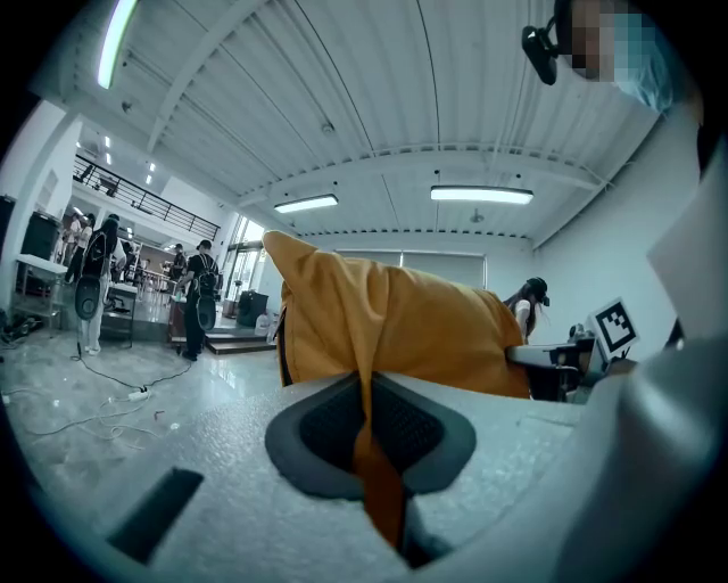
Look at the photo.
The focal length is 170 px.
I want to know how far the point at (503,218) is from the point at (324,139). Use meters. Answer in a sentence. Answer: As the crow flies, the point at (503,218) to the point at (324,139) is 2.925m.
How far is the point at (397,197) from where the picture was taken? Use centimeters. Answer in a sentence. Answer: The camera sees the point at (397,197) at a depth of 246.5cm.
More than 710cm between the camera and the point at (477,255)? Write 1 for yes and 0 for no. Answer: 0
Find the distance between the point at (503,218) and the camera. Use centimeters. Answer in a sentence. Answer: The point at (503,218) has a depth from the camera of 229.0cm.
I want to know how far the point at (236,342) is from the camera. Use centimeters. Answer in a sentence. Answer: Looking through the camera, the point at (236,342) is about 281.2cm away.
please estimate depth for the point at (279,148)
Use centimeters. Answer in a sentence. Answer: The distance between the lens and the point at (279,148) is 170.1cm.
